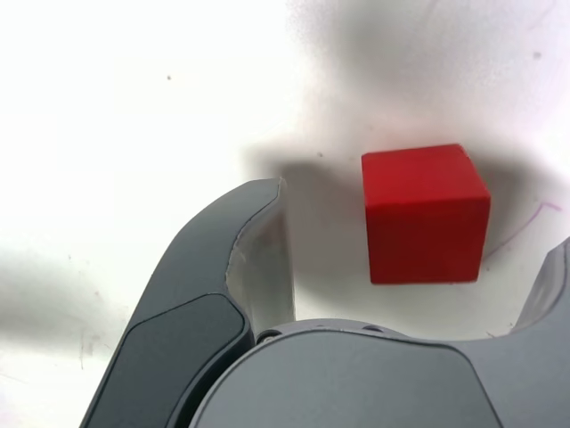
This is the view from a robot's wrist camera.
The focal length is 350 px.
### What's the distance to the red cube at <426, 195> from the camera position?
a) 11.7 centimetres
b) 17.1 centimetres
a) 11.7 centimetres

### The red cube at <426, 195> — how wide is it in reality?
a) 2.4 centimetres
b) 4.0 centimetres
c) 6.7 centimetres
b) 4.0 centimetres

